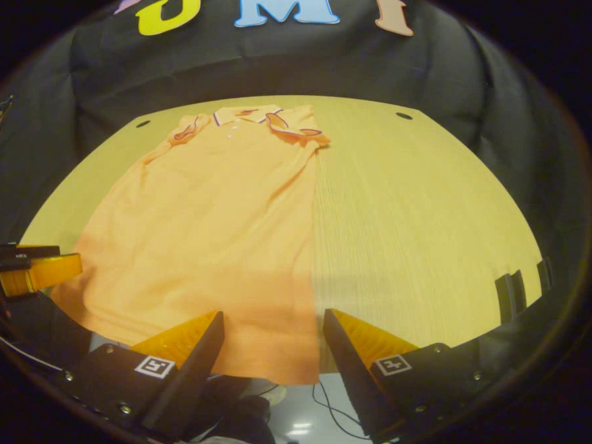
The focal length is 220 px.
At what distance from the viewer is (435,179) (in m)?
0.30

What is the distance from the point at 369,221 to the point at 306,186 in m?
0.09

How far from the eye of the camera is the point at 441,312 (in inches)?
6.22

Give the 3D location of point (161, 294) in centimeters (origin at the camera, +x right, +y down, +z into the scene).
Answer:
(-12.5, 7.8, 15.7)

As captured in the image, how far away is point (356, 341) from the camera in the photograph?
3.87 inches

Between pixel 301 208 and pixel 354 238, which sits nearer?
pixel 354 238

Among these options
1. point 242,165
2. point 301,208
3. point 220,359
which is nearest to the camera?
point 220,359

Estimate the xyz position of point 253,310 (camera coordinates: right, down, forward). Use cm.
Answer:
(-3.4, 8.4, 15.9)

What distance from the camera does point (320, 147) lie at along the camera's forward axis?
0.34 meters

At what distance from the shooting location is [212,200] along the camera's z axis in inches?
9.55

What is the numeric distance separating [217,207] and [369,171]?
222 millimetres

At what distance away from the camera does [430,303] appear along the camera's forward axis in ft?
0.55

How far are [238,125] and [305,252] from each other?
0.36m

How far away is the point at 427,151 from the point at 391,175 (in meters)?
0.18

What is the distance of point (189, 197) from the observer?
245 mm

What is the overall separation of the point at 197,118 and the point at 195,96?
0.35 meters

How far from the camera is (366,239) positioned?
0.22 meters

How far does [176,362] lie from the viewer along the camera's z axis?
0.215ft

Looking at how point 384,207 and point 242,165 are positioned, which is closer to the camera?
point 384,207

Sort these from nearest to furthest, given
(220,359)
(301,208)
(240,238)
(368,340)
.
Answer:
(368,340) < (220,359) < (240,238) < (301,208)

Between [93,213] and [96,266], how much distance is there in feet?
0.37

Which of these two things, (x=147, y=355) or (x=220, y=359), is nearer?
(x=147, y=355)

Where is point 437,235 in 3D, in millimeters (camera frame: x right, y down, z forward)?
(179, 18, 221)
